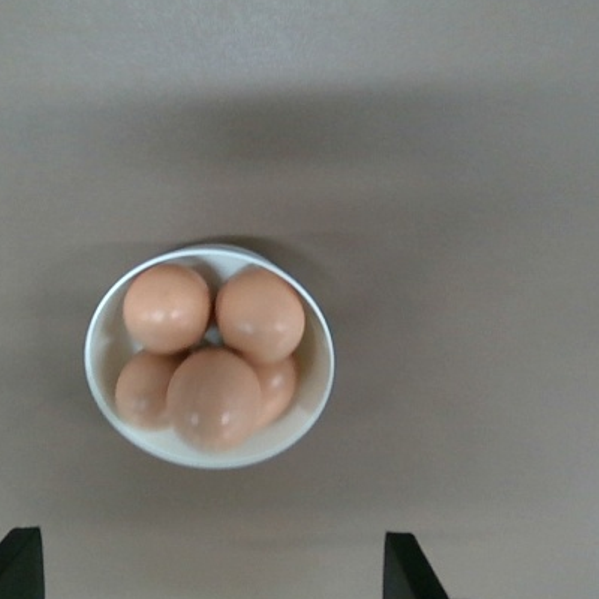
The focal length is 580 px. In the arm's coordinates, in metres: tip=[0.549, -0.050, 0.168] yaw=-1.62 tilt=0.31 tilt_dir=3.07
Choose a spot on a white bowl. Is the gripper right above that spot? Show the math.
White bowl: at (108, 349)
Going straight down, the gripper lands at: (231, 361)
Error right in the picture ≈ -0.063 m
Error up in the picture ≈ -0.005 m (measured in the arm's xy plane; from this camera angle, the point appears above the landing spot)
Picture right, in the arm's axes = (cos(yaw), sin(yaw)) = (cos(-1.62), sin(-1.62)) = (-0.049, -0.999)
Picture up, in the arm's axes = (-sin(yaw), cos(yaw)) = (0.999, -0.049)
Move = error right × picture right + error up × picture up = -0.063 × (-0.049, -0.999) + (-0.005) × (0.999, -0.049) = (-0.002, 0.063) m
New position = tip + move = (0.549, -0.050) + (-0.002, 0.063) = (0.547, 0.013) m
Distance to move = √((-0.002)² + 0.063²) = 0.063 m
Lined up (within 0.02 m)? 0.063 ≥ 0.02, so no
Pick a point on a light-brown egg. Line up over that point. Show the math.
Light-brown egg: at (261, 319)
Going straight down, the gripper lands at: (231, 361)
Error right in the picture ≈ 0.014 m
Error up in the picture ≈ 0.019 m
Picture right, in the arm's axes = (cos(yaw), sin(yaw)) = (cos(-1.62), sin(-1.62)) = (-0.049, -0.999)
Picture up, in the arm's axes = (-sin(yaw), cos(yaw)) = (0.999, -0.049)
Move = error right × picture right + error up × picture up = 0.014 × (-0.049, -0.999) + 0.019 × (0.999, -0.049) = (0.018, -0.015) m
New position = tip + move = (0.549, -0.050) + (0.018, -0.015) = (0.567, -0.065) m
Distance to move = √(0.018² + (-0.015)²) = 0.023 m
Lined up before moving (within 0.02 m)? 0.023 ≥ 0.02, so no
